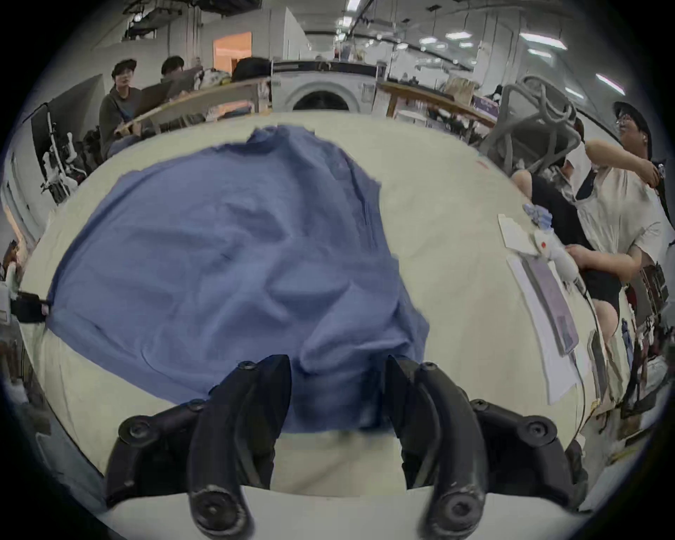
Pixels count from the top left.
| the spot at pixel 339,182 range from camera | 236 mm |
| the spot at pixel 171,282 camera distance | 143 mm |
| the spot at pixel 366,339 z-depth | 124 mm |
